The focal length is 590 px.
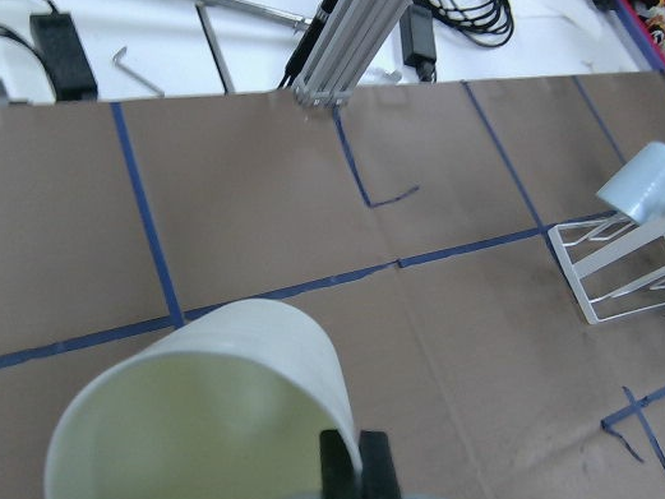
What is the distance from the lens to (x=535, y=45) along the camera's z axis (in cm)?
115.7

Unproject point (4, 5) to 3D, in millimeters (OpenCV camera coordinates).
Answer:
(-392, -292, 695)

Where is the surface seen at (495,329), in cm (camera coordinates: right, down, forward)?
(18.5, 9.1, 67.4)

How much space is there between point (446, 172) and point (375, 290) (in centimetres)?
22.0

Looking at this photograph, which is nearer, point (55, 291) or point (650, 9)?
point (55, 291)

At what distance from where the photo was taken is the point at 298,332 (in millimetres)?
189

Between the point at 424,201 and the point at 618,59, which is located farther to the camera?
the point at 618,59

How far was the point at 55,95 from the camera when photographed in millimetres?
658

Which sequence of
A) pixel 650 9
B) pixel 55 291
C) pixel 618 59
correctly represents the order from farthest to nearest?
pixel 650 9 > pixel 618 59 > pixel 55 291

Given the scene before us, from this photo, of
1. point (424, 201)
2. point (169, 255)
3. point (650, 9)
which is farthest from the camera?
point (650, 9)

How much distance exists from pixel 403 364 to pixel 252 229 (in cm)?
20.8

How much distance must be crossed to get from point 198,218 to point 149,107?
14.1cm

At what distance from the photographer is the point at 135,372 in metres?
0.18

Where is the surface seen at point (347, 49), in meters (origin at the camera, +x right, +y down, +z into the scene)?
(0.015, -0.204, 0.603)

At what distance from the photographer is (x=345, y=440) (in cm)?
14.2

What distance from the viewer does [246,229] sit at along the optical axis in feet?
1.98

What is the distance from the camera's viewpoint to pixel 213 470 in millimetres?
197

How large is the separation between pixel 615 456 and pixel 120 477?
63.1 centimetres

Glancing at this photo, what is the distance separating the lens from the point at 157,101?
2.081 feet

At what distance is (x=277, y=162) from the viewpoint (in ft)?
2.17

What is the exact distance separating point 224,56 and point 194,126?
8.20 inches

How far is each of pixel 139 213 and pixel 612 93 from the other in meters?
0.84

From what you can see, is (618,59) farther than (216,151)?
Yes
